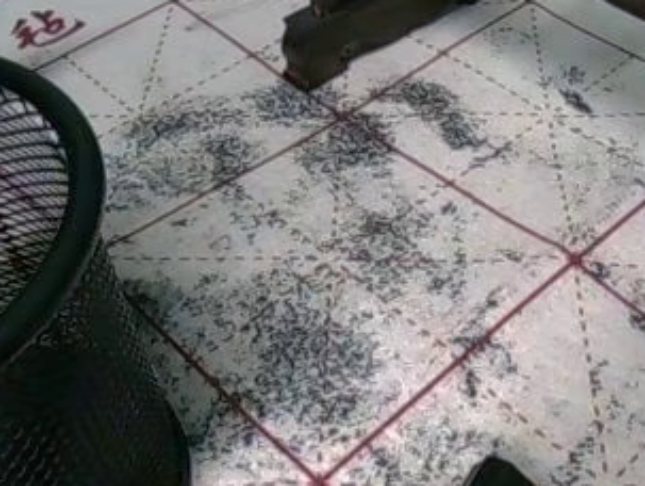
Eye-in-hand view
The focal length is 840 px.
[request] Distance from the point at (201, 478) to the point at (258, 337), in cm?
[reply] 4 centimetres
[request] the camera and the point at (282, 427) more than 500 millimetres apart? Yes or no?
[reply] No
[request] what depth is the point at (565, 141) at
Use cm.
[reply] 27 centimetres
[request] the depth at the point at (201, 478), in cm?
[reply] 20 centimetres
